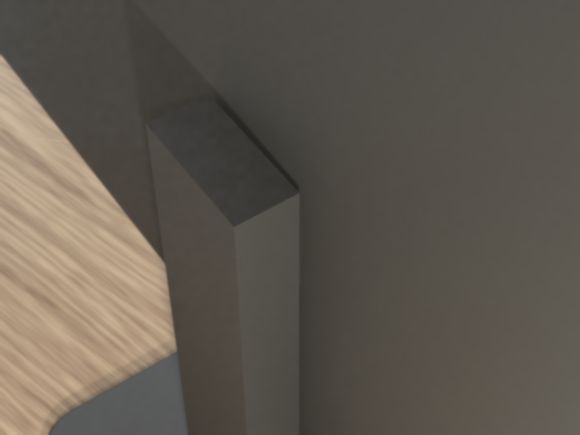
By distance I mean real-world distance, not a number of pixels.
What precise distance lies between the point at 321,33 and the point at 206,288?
0.136 metres

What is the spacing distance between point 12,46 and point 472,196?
0.394m

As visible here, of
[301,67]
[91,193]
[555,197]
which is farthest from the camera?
[91,193]

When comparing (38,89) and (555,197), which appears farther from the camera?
(38,89)

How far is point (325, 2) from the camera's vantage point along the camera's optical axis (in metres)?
0.319

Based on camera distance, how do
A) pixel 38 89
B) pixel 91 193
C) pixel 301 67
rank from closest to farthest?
pixel 301 67 → pixel 38 89 → pixel 91 193

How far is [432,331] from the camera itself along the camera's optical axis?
1.162ft

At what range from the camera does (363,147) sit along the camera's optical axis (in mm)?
339

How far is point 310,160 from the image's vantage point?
1.227ft

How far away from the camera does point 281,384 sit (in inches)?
18.42

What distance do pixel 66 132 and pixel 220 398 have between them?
0.637 feet

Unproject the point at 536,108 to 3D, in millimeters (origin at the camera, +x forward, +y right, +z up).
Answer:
(260, 53, 23)

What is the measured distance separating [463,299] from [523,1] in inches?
4.13

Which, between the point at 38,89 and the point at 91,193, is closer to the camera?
the point at 38,89

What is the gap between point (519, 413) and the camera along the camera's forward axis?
331 millimetres

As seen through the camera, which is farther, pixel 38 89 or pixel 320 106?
pixel 38 89

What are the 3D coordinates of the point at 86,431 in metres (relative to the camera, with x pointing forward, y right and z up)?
(0.640, -0.107, -0.113)

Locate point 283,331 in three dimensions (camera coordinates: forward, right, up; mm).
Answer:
(441, -2, -41)

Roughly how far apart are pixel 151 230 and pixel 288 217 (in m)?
0.181

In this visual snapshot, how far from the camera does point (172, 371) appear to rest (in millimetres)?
664

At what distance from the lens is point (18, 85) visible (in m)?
0.824

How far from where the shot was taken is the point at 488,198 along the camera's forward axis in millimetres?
294

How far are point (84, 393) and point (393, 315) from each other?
334 millimetres
